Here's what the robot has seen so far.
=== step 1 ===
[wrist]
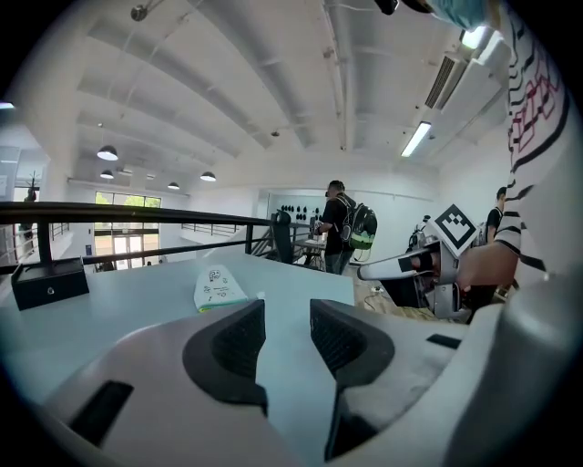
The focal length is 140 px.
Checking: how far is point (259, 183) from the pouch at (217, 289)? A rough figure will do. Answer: Approximately 18 ft.
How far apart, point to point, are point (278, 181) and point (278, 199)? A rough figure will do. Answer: Straight line: 5 ft.
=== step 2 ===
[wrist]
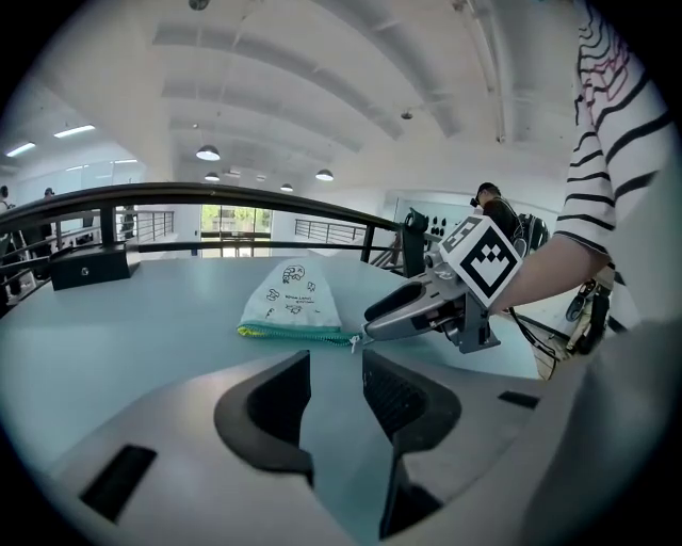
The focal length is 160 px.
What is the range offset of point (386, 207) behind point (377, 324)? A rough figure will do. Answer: 17 ft farther.
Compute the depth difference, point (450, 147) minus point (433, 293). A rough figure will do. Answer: That's about 9 ft.
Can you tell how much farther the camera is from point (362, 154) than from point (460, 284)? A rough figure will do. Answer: It's 16 ft deeper.
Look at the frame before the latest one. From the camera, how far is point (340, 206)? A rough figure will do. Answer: It's about 5 ft away.
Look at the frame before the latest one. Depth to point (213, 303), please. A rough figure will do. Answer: Around 1 ft.
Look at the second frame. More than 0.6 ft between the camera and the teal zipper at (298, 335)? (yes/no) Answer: Yes.
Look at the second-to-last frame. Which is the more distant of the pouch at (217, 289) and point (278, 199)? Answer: Point (278, 199), it's more distant.
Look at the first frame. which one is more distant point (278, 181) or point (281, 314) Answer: My answer is point (278, 181).
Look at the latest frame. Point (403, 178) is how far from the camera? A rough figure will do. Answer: The camera is 14 ft from point (403, 178).
